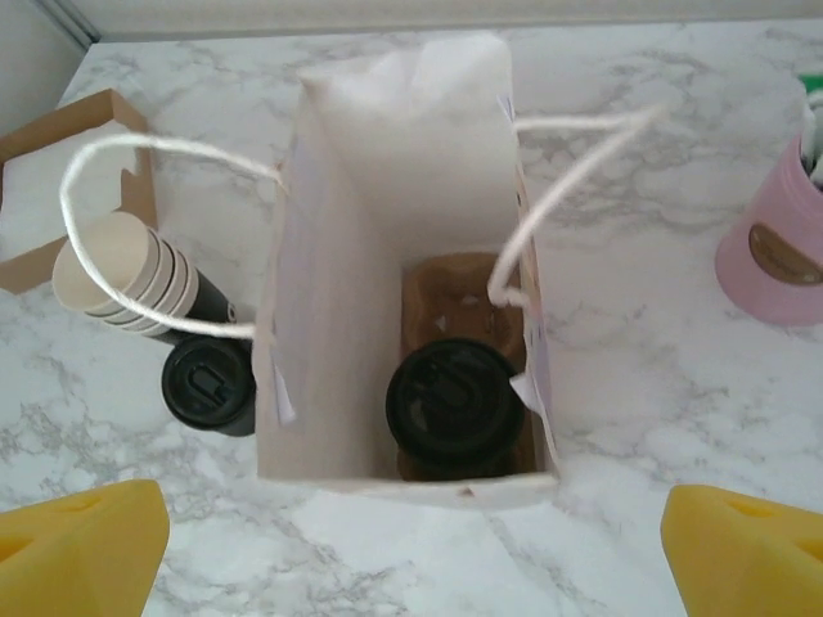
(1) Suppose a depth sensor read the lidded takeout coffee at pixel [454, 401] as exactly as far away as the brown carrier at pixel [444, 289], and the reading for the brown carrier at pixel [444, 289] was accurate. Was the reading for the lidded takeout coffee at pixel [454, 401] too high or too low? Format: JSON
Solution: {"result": "too high"}
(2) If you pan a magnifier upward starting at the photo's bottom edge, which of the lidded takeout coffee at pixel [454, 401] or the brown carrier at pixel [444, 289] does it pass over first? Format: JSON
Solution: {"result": "the lidded takeout coffee"}
